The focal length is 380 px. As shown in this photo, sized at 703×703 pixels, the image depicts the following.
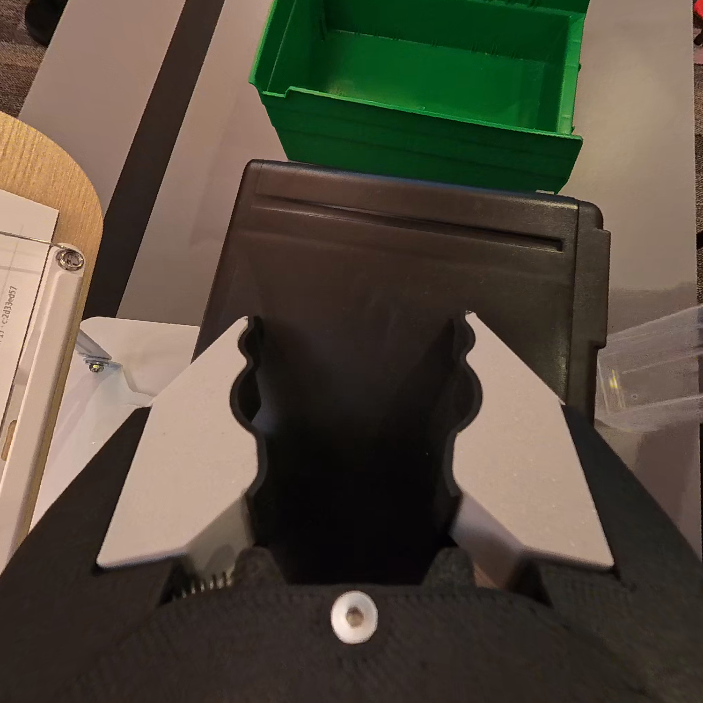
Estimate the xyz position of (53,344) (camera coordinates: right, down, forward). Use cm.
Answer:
(-15.1, -0.4, 19.5)

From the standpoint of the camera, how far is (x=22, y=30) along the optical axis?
1.359 meters

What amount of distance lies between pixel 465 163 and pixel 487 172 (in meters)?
0.024

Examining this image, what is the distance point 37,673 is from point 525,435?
87 millimetres

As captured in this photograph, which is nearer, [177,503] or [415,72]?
[177,503]

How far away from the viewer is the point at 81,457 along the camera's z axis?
345 millimetres

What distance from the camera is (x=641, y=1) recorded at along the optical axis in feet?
1.497

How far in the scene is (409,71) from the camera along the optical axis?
1.445 feet

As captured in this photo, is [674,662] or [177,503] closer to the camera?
[674,662]

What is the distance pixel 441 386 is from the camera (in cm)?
14.4

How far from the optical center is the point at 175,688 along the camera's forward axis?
0.043 m

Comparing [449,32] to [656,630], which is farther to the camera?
[449,32]

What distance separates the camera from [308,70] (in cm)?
42.9

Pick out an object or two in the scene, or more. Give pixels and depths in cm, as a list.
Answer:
- grey table [151,52]: 45.7 cm
- empty green bin [423,52]: 44.5 cm
- wooden tabletop [5,159]: 20.6 cm

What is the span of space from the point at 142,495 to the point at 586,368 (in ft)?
0.498

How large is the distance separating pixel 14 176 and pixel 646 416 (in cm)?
38.5

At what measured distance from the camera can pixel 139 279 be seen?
0.392m

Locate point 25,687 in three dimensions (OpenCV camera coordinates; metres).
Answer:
(-0.040, 0.041, 0.047)
